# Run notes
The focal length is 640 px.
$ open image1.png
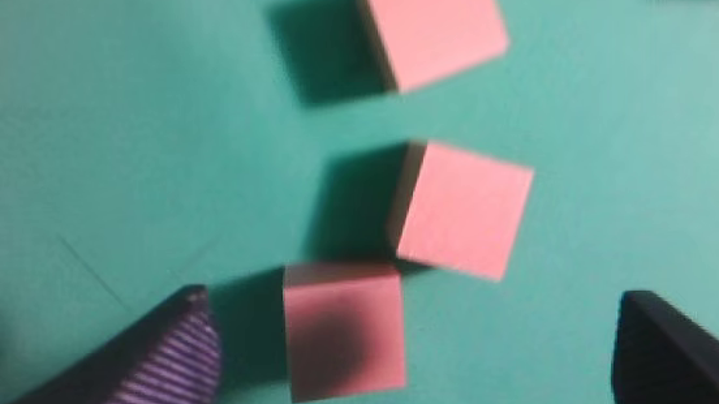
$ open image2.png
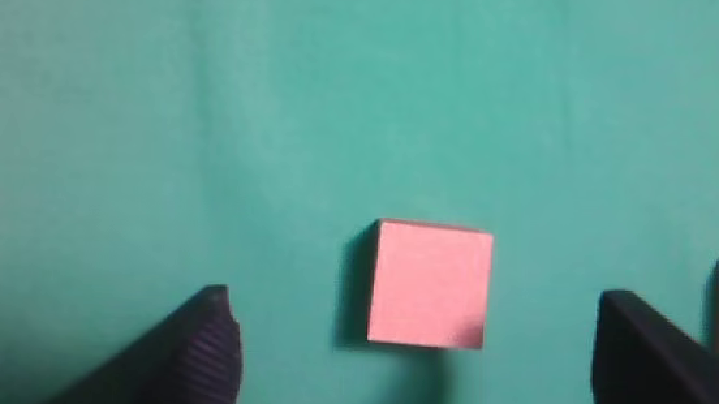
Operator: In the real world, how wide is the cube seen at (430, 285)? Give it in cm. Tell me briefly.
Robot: The cube seen at (430, 285): about 2.9 centimetres.
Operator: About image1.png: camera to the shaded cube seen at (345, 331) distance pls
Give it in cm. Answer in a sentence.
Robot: It's roughly 17.6 centimetres from the lens.
